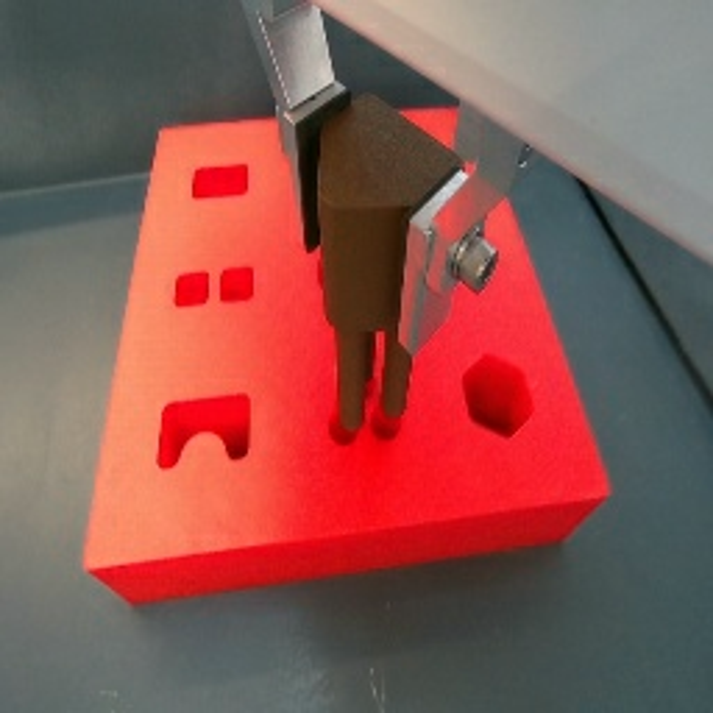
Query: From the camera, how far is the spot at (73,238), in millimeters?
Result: It's roughly 323 millimeters from the lens.
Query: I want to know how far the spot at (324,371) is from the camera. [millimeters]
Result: Roughly 219 millimeters.
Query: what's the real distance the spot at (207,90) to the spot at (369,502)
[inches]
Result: ~11.0 inches
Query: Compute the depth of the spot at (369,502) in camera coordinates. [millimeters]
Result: Looks like 190 millimeters.
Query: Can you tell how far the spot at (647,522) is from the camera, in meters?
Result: 0.239 meters from the camera.
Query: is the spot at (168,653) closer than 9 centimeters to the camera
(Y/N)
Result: N
